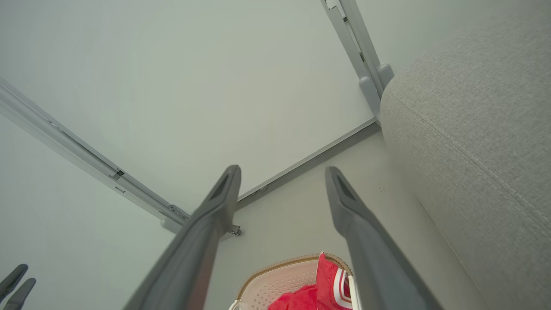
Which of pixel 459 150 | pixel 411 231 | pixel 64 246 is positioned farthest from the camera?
pixel 64 246

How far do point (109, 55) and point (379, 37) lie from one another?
815 mm

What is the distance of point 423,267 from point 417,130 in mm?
324

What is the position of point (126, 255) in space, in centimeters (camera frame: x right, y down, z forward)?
(-49.3, 33.2, 68.3)

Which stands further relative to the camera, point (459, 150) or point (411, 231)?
point (411, 231)

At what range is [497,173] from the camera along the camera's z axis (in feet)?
0.63

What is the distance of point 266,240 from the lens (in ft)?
2.55

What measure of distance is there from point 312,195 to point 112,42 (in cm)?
80.8

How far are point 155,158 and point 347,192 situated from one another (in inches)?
35.23

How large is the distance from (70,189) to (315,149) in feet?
2.73

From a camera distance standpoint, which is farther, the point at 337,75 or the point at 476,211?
the point at 337,75

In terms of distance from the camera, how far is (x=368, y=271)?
63 millimetres

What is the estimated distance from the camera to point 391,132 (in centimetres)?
38.7

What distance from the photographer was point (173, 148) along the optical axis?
31.84 inches

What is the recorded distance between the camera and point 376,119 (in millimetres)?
762

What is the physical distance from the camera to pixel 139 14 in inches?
22.41

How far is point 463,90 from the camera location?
25.5cm

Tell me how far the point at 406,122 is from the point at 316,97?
0.42 m

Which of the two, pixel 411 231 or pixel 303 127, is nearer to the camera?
pixel 411 231

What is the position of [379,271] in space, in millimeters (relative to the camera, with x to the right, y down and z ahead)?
(30, 34, 60)

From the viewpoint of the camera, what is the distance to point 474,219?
0.21 m

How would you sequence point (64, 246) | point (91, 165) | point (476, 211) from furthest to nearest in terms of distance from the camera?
point (91, 165)
point (64, 246)
point (476, 211)

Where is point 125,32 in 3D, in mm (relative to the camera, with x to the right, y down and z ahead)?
(-433, -355, 592)
